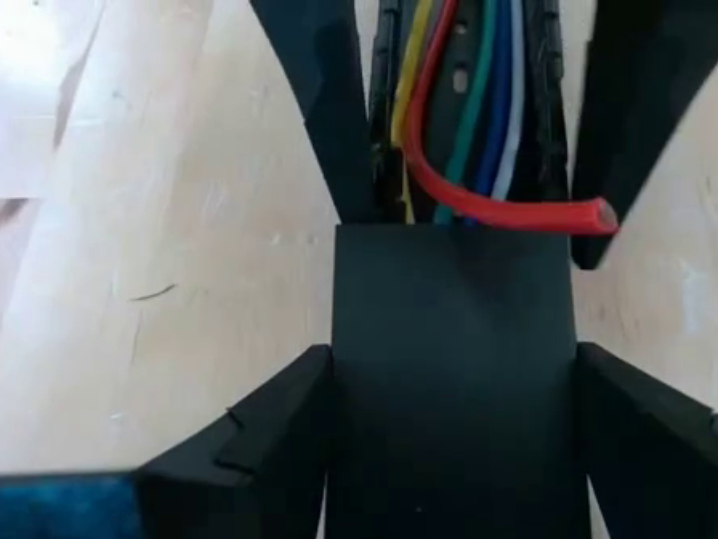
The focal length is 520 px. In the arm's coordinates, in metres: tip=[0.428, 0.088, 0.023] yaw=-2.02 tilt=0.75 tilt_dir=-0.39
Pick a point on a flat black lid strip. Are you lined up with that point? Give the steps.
Flat black lid strip: pixel (454, 385)
Spot straight below the gripper: (459, 375)
Gap right in the picture ≈ -0.002 m
Gap up in the picture ≈ -0.005 m
Picture right, in the arm's axes = (cos(yaw), sin(yaw)) = (cos(-2.02), sin(-2.02)) = (-0.434, -0.901)
Picture up, in the arm's axes = (-sin(yaw), cos(yaw)) = (0.901, -0.434)
Move = gap right × picture right + gap up × picture up = -0.002 × (-0.434, -0.901) + (-0.005) × (0.901, -0.434) = (-0.004, 0.004) m
Target = tip + move = (0.428, 0.088) + (-0.004, 0.004) = (0.424, 0.092) m
Distance to move = √((-0.004)² + 0.004²) = 0.006 m
Lined up (within 0.02 m)? 0.006 < 0.02, so yes
